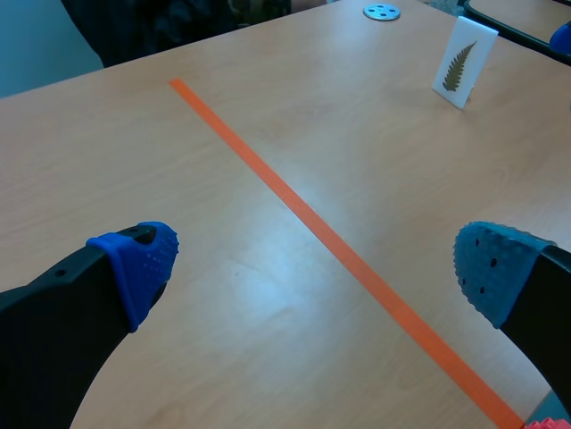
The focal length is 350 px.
depth of the spot at (535, 404)
Answer in a sentence.
Answer:
The spot at (535, 404) lies at roughly 27.1 centimeters from the camera.
depth of the spot at (538, 49)
Answer in a sentence.
Answer:
The spot at (538, 49) lies at roughly 64.1 centimeters from the camera.
depth of the spot at (206, 266)
Answer in a sentence.
Answer:
The spot at (206, 266) lies at roughly 33.8 centimeters from the camera.
